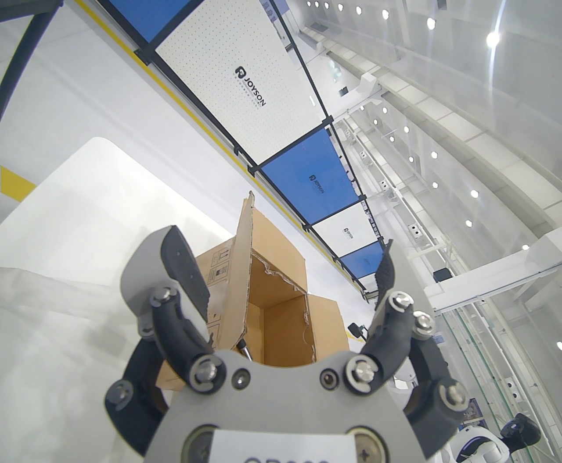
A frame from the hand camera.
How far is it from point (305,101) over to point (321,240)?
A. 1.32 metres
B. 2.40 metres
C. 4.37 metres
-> B.
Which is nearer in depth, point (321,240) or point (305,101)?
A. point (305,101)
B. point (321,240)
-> A.
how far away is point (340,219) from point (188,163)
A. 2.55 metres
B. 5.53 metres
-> A.
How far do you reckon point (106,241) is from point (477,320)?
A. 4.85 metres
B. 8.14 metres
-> B.
